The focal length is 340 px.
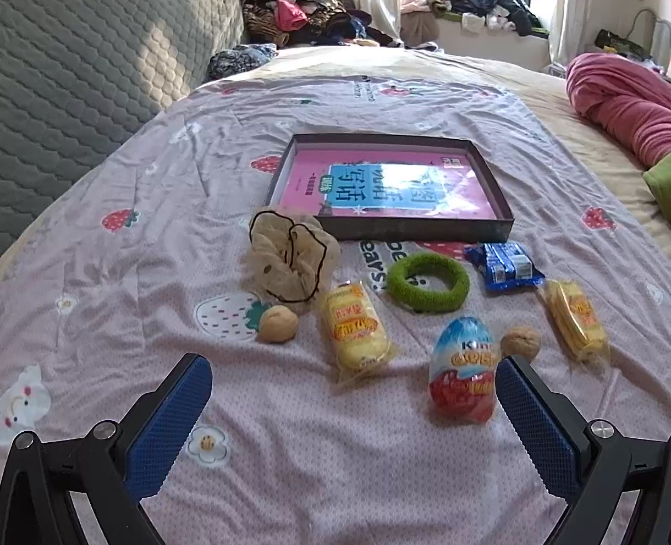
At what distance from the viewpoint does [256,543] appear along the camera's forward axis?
0.549ft

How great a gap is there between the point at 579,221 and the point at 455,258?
0.223m

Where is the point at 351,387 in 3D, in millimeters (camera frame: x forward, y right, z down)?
(257, 12, 91)

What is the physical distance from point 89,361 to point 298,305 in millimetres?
226

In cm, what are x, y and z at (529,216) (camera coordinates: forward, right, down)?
(41.4, 27.0, -7.7)

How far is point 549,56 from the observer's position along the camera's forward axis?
209.9cm

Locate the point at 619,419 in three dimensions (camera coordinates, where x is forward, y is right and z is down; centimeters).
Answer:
(19.8, 24.4, 13.4)

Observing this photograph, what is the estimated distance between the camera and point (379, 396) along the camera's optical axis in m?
0.248

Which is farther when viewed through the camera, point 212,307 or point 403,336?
point 212,307

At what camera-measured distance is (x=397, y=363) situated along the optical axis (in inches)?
10.46

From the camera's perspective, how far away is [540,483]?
0.581ft

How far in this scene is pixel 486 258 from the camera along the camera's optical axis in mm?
328

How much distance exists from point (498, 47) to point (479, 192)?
275.0 centimetres

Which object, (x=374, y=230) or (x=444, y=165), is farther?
(x=444, y=165)

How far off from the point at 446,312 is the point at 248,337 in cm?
18.2

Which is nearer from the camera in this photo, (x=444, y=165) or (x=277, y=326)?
(x=277, y=326)

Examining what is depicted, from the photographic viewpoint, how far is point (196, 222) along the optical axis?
0.419 meters

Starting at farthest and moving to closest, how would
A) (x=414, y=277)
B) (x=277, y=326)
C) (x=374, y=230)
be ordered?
(x=374, y=230) > (x=414, y=277) > (x=277, y=326)

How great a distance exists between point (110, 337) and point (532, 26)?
3.422 m

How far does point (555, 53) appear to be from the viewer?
196.6cm

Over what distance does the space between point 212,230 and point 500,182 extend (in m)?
0.427

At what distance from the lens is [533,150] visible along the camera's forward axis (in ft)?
1.822

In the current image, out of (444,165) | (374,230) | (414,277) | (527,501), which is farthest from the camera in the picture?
(444,165)
